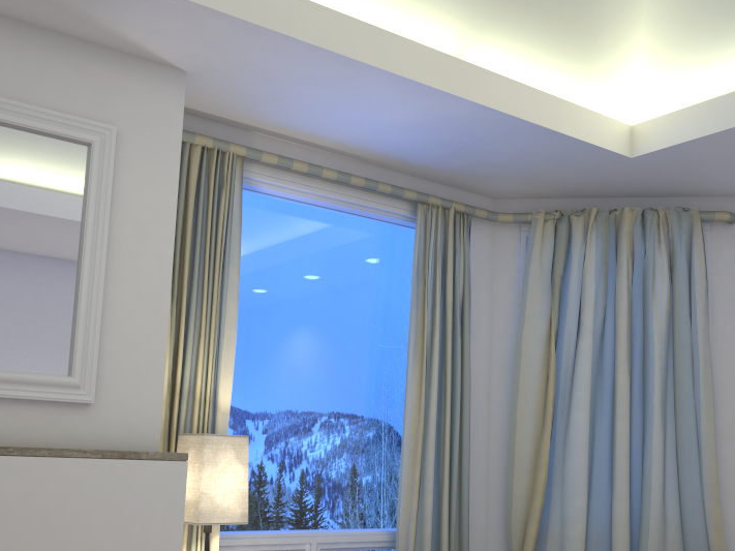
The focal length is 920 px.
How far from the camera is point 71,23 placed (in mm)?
3073

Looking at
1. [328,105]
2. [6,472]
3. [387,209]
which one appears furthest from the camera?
[387,209]

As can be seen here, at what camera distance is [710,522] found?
4165mm

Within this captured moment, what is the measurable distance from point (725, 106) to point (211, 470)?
247 cm

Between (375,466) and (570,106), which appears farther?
(375,466)

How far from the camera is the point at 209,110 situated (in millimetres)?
3753

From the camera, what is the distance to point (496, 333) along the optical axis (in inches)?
182

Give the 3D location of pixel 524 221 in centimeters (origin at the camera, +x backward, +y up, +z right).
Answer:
(-464, 27, 80)

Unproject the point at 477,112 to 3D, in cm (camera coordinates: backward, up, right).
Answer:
(-363, 64, 43)

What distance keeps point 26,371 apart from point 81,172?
0.68 m

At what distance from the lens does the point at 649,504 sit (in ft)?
13.7

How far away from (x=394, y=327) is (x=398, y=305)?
110mm

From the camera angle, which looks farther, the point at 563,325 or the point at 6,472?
the point at 563,325

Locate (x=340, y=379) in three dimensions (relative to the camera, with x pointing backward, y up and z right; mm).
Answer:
(-4147, -475, -122)

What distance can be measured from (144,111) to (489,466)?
7.83ft

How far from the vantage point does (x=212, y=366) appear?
11.9ft

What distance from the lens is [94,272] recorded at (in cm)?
306

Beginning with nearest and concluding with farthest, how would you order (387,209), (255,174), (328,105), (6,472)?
(6,472) → (328,105) → (255,174) → (387,209)

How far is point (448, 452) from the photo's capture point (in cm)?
421

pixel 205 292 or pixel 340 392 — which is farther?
pixel 340 392

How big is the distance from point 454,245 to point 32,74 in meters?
2.13

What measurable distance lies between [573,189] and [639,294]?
2.01 feet

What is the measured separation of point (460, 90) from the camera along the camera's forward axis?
11.5 ft
